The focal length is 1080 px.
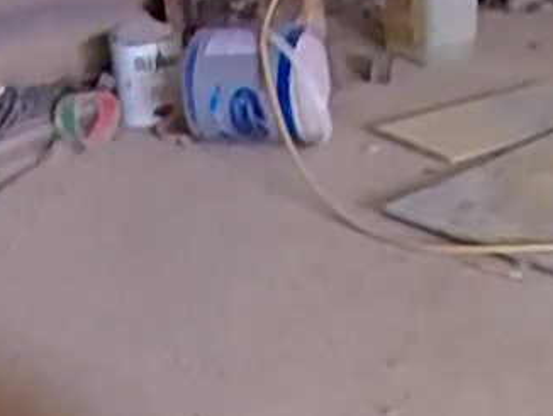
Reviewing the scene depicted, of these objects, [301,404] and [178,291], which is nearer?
[301,404]

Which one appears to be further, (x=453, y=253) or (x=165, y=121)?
(x=165, y=121)

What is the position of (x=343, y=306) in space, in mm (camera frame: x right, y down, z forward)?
(63, 94, 1036)

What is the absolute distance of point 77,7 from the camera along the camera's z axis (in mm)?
1777

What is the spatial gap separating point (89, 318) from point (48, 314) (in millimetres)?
50

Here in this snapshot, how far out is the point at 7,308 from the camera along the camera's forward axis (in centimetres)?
113.6

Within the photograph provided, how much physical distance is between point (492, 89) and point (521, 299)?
70.1 cm

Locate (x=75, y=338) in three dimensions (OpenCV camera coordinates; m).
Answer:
(-0.200, 0.130, 1.063)

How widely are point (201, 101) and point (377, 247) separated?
0.434 metres

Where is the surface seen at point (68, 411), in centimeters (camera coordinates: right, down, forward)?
(-17.9, 17.6, 92.1)

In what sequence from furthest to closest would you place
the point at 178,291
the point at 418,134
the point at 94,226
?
the point at 418,134 → the point at 94,226 → the point at 178,291

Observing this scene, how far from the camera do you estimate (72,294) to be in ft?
3.789

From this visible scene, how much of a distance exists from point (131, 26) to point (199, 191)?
0.416m

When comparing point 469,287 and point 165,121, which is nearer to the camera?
point 469,287

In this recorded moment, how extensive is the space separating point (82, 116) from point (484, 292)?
76.5 centimetres

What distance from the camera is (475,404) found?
888mm

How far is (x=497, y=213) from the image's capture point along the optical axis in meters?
1.203

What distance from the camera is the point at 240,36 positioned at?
4.843 ft

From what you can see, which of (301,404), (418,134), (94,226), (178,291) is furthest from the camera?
(418,134)

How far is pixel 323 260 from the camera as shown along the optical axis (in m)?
1.130

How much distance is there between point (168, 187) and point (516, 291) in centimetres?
53.0

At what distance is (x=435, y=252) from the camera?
115.7 centimetres

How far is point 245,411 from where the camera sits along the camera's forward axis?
2.956ft
